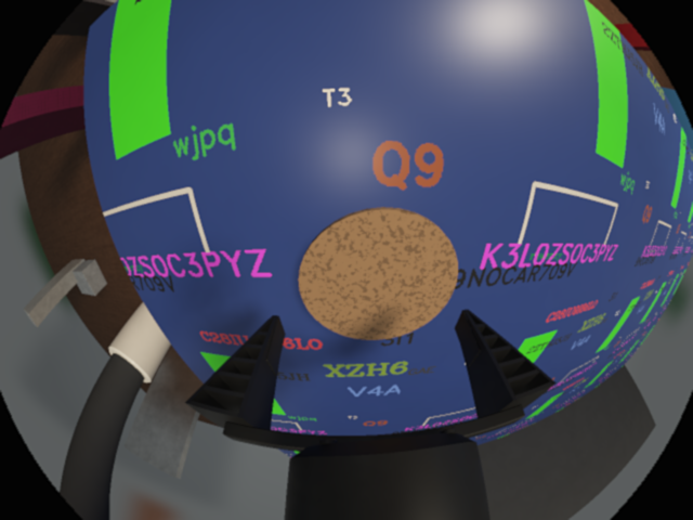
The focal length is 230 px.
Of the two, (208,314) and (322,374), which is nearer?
(208,314)

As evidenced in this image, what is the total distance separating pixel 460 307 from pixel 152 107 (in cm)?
25.2

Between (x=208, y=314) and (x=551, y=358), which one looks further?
(x=551, y=358)

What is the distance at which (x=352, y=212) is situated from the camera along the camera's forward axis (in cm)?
12.0

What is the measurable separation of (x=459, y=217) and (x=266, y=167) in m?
0.110

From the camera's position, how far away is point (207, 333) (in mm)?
178

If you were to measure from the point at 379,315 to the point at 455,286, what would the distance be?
57 mm

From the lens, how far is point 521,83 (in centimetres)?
7.5

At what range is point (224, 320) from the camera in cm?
16.7

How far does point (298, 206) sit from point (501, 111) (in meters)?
0.126

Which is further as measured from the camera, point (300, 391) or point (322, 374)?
point (300, 391)

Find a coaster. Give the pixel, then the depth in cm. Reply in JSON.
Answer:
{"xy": [378, 273], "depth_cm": 13.6}

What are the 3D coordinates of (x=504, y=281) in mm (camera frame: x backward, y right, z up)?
(-145, 119, -16)

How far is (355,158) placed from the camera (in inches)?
4.15

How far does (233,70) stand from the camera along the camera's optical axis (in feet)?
0.255

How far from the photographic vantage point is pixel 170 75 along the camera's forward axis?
72 mm

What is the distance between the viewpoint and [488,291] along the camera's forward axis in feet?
0.494

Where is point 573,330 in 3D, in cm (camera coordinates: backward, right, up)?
(-19.5, 31.2, -9.8)
